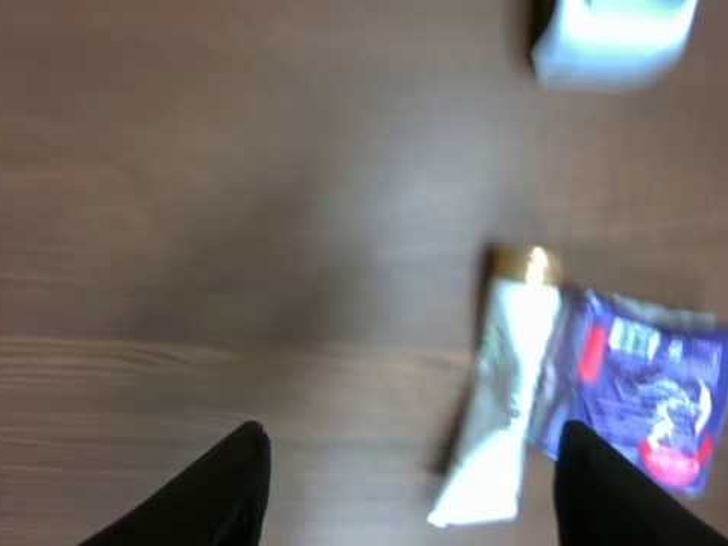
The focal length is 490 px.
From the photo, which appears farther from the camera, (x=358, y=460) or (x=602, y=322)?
(x=358, y=460)

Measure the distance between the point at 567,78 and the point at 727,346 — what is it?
226 mm

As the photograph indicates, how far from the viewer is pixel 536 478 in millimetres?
386

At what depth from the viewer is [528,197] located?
0.366 metres

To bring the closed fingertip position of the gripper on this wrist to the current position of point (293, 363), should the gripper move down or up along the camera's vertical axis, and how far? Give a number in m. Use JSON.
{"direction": "down", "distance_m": 0.033}

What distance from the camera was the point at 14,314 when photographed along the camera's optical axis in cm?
36.0

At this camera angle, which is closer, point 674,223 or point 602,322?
point 602,322

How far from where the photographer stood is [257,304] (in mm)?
365

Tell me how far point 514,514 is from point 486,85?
33.7cm

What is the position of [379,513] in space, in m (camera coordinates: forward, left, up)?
(0.384, -0.013, -0.189)

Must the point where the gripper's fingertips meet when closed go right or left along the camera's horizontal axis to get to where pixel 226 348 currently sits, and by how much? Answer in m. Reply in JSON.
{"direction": "left", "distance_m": 0.106}

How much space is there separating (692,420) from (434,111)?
287 millimetres

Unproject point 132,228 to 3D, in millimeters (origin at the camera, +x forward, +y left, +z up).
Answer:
(357, 161, 31)

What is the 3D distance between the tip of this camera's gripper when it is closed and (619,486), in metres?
0.041

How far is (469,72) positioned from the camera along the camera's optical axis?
355 millimetres

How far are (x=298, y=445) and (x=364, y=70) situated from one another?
0.919 feet

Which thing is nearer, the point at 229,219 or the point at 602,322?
the point at 602,322

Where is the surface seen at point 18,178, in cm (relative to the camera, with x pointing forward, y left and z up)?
(35.2, 23.3, 6.4)

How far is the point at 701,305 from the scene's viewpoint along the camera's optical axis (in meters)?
0.379

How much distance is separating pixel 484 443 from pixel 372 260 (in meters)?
0.154

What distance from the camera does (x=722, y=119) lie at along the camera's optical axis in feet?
1.199

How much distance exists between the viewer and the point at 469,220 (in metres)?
0.365

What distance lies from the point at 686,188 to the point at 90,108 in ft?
1.457

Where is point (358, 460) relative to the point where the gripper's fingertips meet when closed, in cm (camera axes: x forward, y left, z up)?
(28.4, 1.1, -11.0)

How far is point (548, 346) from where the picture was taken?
328mm
